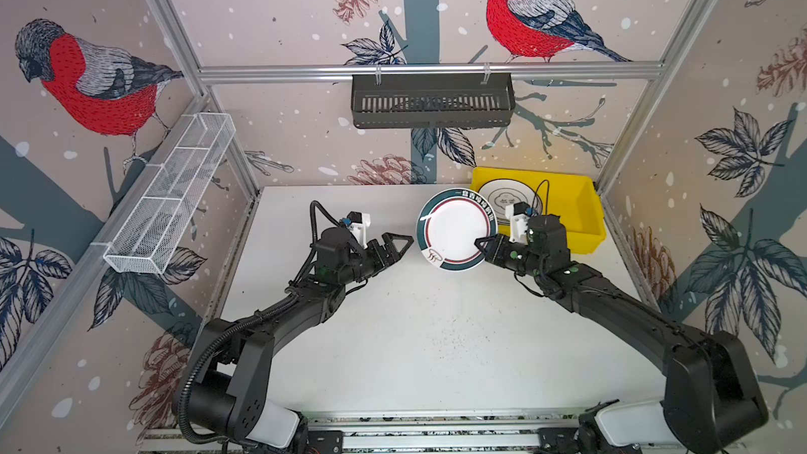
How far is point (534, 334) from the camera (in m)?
0.916
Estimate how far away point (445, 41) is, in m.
0.943
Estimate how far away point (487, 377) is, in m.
0.853
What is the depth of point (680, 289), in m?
0.920
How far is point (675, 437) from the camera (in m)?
0.467
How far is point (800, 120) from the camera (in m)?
0.615
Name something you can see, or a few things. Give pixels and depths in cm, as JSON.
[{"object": "aluminium rail frame", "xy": [475, 444], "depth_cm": 76.4}, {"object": "black hanging wire basket", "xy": [391, 102], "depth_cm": 110.4}, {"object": "white wire mesh shelf", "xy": [145, 242], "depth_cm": 71.2}]
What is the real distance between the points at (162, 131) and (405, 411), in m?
0.858
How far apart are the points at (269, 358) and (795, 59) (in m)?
0.969
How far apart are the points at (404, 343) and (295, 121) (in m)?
0.717
